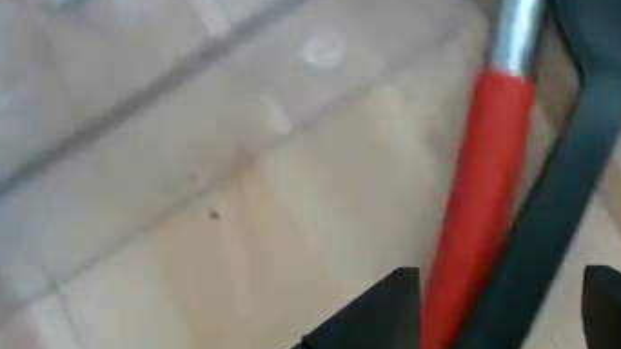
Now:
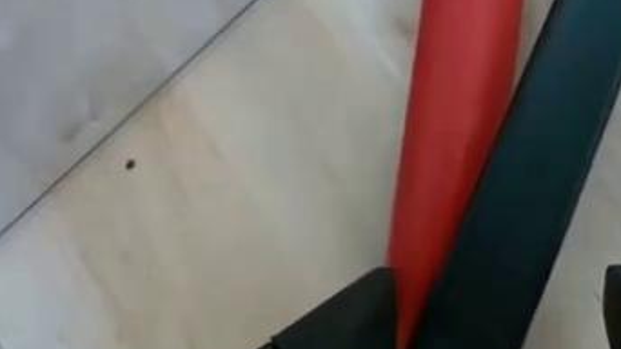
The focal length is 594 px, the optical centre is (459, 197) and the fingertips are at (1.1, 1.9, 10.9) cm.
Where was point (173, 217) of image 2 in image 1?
[247, 260]
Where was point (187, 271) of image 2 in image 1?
[255, 302]
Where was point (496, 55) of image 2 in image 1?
[507, 183]
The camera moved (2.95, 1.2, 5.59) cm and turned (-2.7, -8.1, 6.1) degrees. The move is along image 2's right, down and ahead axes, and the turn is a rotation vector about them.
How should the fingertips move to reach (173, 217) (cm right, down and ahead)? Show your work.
Match in image 1: (247, 260)
Lens distortion: small
Without the rotation = (247, 260) rotated by (2.7, 8.1, -6.1) degrees = (344, 247)
Shift in x = 344 - 173 = 171 px
Pixels from centre = 344 - 459 = -115 px
Depth = (focal length * move right - pixels from centre * move ahead) / shift = (594 * 2.95 - (-115) * 5.59) / 171 = (1752.3 - (-642.85)) / 171 = 2395.15 / 171 = 14.0 cm
Right of the camera = (x - centre x) * depth / focal length = (173 - 459) * 14.0 / 594 = -6.7 cm
Down from the camera = (y - centre y) * depth / focal length = (217 - 197) * 14.0 / 594 = 0.5 cm
From the fingertips = (right, down, depth) - fingertips = (-6.7, 0.5, 14.0) - (1.1, 1.9, 10.9) = (-7.8, -1.4, 3.1) cm
If I closed now, would that point be between the fingertips? no
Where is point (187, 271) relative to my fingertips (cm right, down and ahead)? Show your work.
Match in image 1: (255, 302)
Lens distortion: small
Without the rotation = (255, 302) rotated by (2.7, 8.1, -6.1) degrees = (356, 286)
Shift in x = 356 - 187 = 169 px
Pixels from centre = 356 - 459 = -103 px
Depth = (focal length * move right - pixels from centre * move ahead) / shift = (594 * 2.95 - (-103) * 5.59) / 169 = (1752.3 - (-575.77)) / 169 = 2328.07 / 169 = 13.8 cm
Right of the camera = (x - centre x) * depth / focal length = (187 - 459) * 13.8 / 594 = -6.3 cm
Down from the camera = (y - centre y) * depth / focal length = (271 - 197) * 13.8 / 594 = 1.7 cm
From the fingertips = (right, down, depth) - fingertips = (-6.3, 1.7, 13.8) - (1.1, 1.9, 10.9) = (-7.4, -0.2, 2.9) cm
If I closed now, would that point be between the fingertips? no
